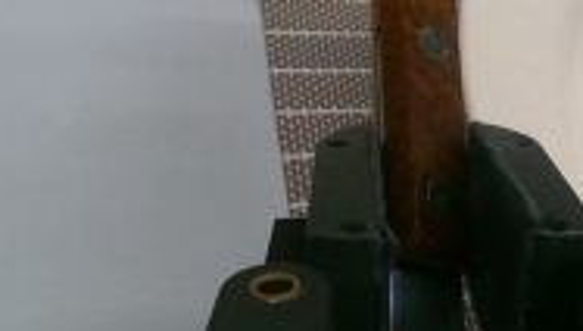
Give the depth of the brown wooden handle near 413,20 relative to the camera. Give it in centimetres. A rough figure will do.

About 10 cm.

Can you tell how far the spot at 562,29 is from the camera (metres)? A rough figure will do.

About 0.17 m from the camera.

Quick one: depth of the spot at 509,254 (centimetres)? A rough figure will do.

The spot at 509,254 sits about 8 cm away.

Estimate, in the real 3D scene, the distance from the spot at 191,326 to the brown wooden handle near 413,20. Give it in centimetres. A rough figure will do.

About 8 cm apart.

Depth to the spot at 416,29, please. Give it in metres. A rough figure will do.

Estimated at 0.10 m.

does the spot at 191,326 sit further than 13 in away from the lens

no

